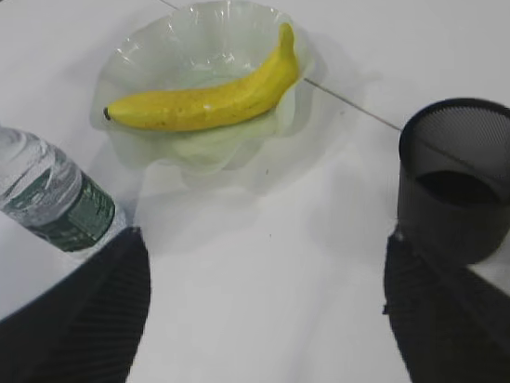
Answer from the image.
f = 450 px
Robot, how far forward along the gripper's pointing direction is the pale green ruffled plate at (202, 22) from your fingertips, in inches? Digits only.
16.6
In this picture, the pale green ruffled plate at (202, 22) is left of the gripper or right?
left
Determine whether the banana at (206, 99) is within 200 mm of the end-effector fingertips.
no
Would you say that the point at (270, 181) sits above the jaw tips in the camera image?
yes
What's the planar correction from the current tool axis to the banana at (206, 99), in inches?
2.0 left, then 2.8 down
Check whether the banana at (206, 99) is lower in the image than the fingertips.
no
